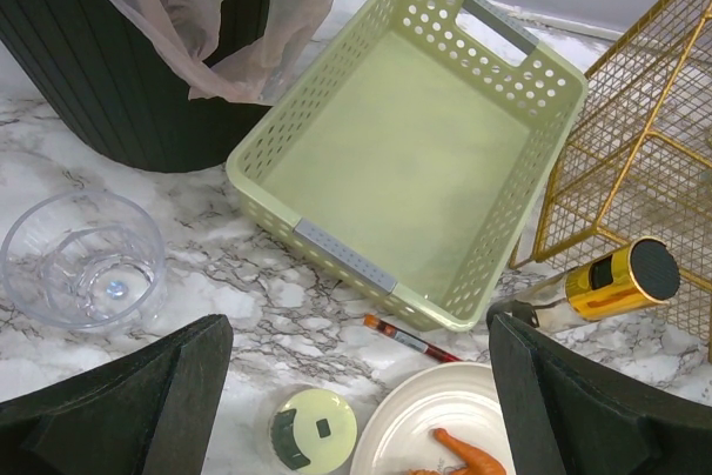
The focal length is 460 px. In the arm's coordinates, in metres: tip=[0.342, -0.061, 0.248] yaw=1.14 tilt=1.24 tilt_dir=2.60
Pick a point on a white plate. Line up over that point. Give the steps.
White plate: at (452, 397)
Spot straight below the gripper: (283, 391)
Gap right in the picture ≈ 0.140 m
Gap up in the picture ≈ -0.004 m
Picture right, in the arm's axes = (cos(yaw), sin(yaw)) = (cos(1.14), sin(1.14)) = (0.418, 0.909)
Picture up, in the arm's axes = (-sin(yaw), cos(yaw)) = (-0.909, 0.418)
Move = gap right × picture right + gap up × picture up = 0.140 × (0.418, 0.909) + (-0.004) × (-0.909, 0.418) = (0.062, 0.126) m
Target = tip + move = (0.342, -0.061) + (0.062, 0.126) = (0.404, 0.065) m
Distance to move = √(0.062² + 0.126²) = 0.140 m
Lined up already (within 0.02 m)? 0.140 ≥ 0.02, so no
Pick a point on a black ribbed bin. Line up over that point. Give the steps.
Black ribbed bin: at (98, 69)
Spot straight below the gripper: (283, 391)
Gap right in the picture ≈ -0.128 m
Gap up in the picture ≈ 0.158 m
Picture right, in the arm's axes = (cos(yaw), sin(yaw)) = (cos(1.14), sin(1.14)) = (0.418, 0.909)
Picture up, in the arm's axes = (-sin(yaw), cos(yaw)) = (-0.909, 0.418)
Move = gap right × picture right + gap up × picture up = -0.128 × (0.418, 0.909) + 0.158 × (-0.909, 0.418) = (-0.197, -0.050) m
Target = tip + move = (0.342, -0.061) + (-0.197, -0.050) = (0.145, -0.111) m
Distance to move = √((-0.197)² + (-0.050)²) = 0.203 m
Lined up already (within 0.02 m)? 0.203 ≥ 0.02, so no
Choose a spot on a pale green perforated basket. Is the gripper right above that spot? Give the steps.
Pale green perforated basket: at (401, 164)
Spot straight below the gripper: (283, 391)
Gap right in the picture ≈ 0.097 m
Gap up in the picture ≈ 0.215 m
Picture right, in the arm's axes = (cos(yaw), sin(yaw)) = (cos(1.14), sin(1.14)) = (0.418, 0.909)
Picture up, in the arm's axes = (-sin(yaw), cos(yaw)) = (-0.909, 0.418)
Move = gap right × picture right + gap up × picture up = 0.097 × (0.418, 0.909) + 0.215 × (-0.909, 0.418) = (-0.155, 0.178) m
Target = tip + move = (0.342, -0.061) + (-0.155, 0.178) = (0.187, 0.117) m
Distance to move = √((-0.155)² + 0.178²) = 0.236 m
Lined up (within 0.02 m)? 0.236 ≥ 0.02, so no
